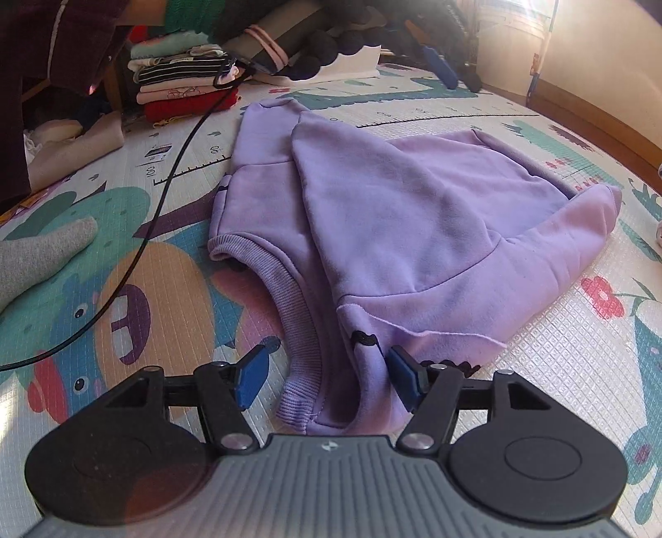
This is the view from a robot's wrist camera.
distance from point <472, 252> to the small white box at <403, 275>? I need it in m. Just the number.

not in the image

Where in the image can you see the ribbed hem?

<298, 331>

